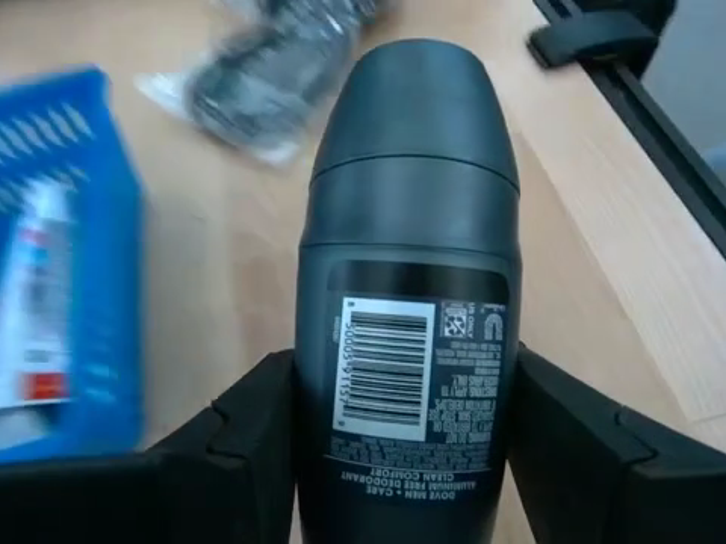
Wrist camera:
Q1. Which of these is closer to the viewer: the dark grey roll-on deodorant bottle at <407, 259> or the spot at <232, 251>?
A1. the dark grey roll-on deodorant bottle at <407, 259>

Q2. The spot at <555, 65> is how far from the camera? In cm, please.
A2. about 24.3 cm

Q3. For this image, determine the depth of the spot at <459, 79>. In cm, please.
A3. about 9.4 cm

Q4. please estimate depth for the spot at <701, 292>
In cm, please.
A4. about 17.7 cm

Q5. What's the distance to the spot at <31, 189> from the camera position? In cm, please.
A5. about 22.0 cm

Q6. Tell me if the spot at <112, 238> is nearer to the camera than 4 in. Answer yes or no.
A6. no

